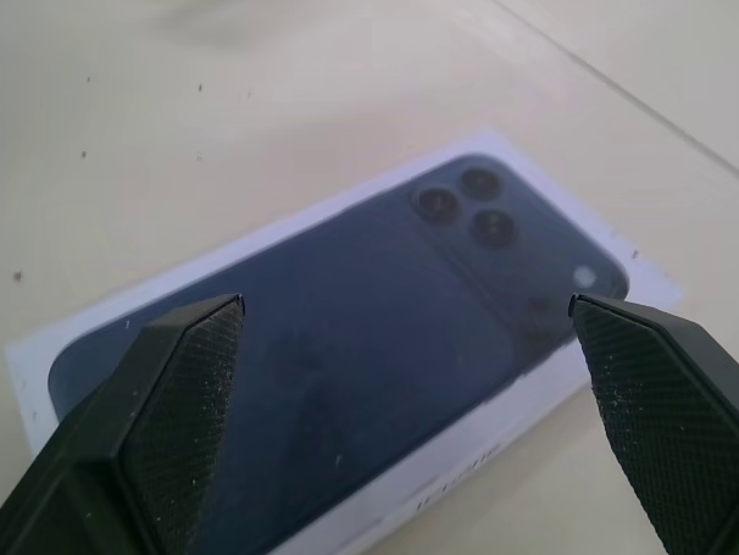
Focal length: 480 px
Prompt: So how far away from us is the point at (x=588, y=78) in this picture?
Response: 9.5 in

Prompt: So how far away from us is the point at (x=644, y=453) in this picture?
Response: 3.0 in

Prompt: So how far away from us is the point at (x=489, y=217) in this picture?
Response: 6.3 in

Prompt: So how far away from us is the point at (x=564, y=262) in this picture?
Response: 5.9 in

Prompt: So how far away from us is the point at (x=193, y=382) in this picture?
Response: 2.9 in

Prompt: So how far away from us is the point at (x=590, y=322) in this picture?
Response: 3.7 in

